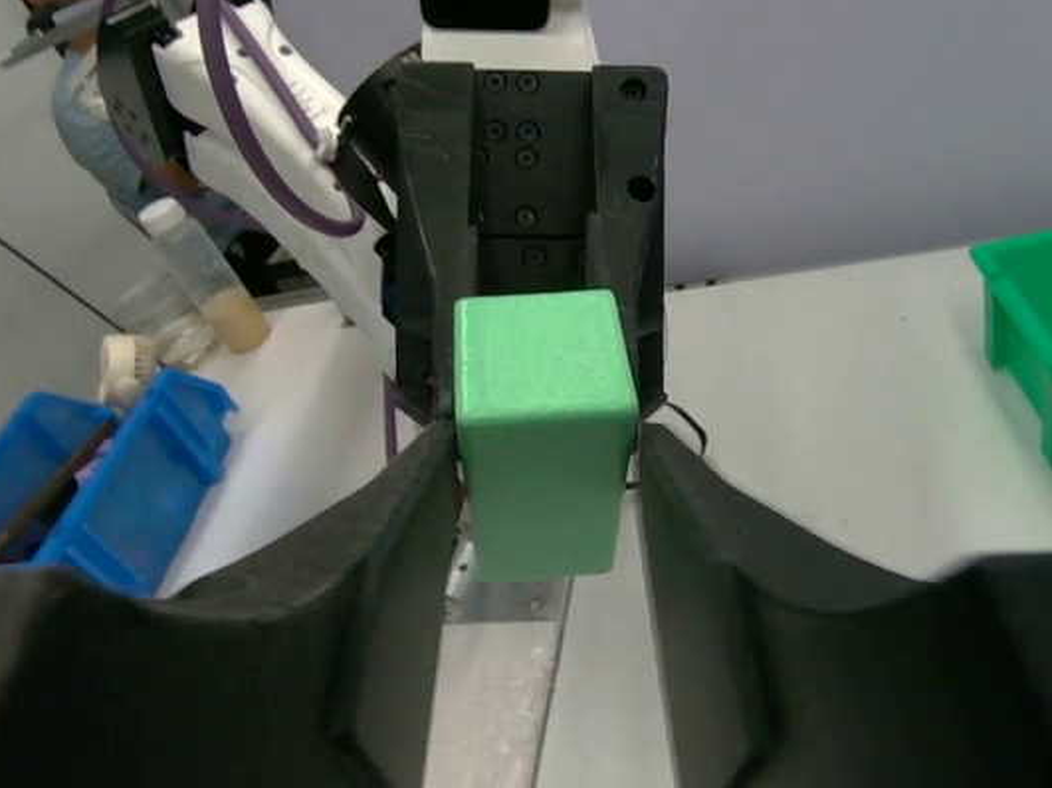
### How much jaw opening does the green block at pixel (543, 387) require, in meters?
That'd be about 0.029 m.

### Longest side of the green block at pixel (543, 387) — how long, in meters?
0.053 m or so.

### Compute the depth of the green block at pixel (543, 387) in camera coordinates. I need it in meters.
About 0.128 m.

